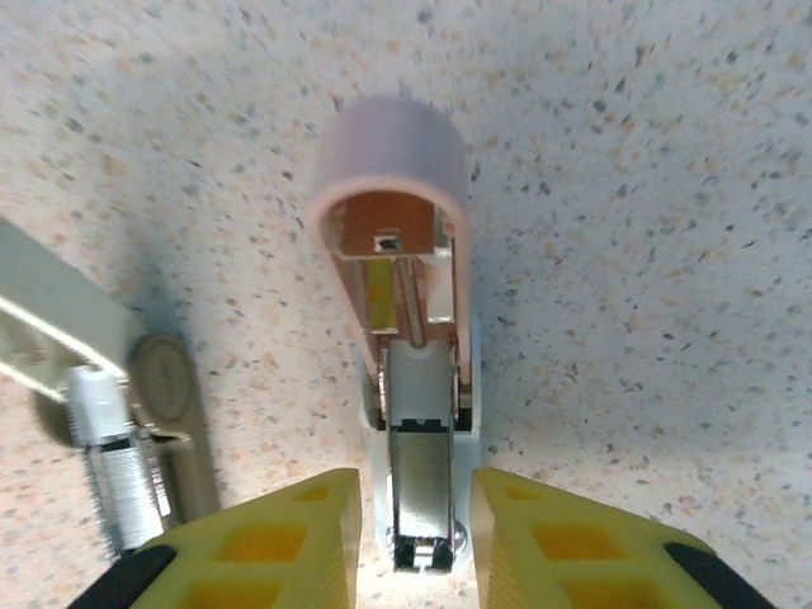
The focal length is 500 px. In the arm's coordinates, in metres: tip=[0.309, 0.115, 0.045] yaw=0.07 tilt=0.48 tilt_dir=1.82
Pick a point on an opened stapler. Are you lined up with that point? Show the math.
Opened stapler: at (392, 176)
Where the gripper would land: (422, 464)
Offset right in the picture ≈ 0.001 m
Offset up in the picture ≈ 0.049 m
Picture right, in the arm's axes = (cos(yaw), sin(yaw)) = (cos(0.07), sin(0.07)) = (0.998, 0.070)
Picture up, in the arm's axes = (-sin(yaw), cos(yaw)) = (-0.070, 0.998)
Move = offset right × picture right + offset up × picture up = 0.001 × (0.998, 0.070) + 0.049 × (-0.070, 0.998) = (-0.002, 0.049) m
Goal = tip + move = (0.309, 0.115) + (-0.002, 0.049) = (0.307, 0.164) m
Distance to move = √((-0.002)² + 0.049²) = 0.049 m
Lined up (within 0.02 m)? 0.049 ≥ 0.02, so no
